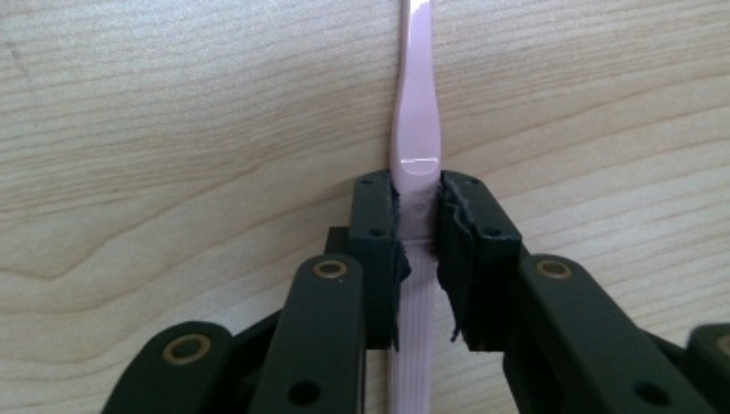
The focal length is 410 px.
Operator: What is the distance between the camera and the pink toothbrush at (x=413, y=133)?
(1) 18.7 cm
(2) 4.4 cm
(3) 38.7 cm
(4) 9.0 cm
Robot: 4
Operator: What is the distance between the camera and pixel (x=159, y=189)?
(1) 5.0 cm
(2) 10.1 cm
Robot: 2
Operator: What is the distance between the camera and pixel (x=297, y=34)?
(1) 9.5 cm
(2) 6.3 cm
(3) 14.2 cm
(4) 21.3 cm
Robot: 1
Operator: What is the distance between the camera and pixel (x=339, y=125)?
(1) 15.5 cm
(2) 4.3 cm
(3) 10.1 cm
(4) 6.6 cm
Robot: 3
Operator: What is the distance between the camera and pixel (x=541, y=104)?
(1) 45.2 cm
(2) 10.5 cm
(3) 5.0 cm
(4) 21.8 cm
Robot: 2
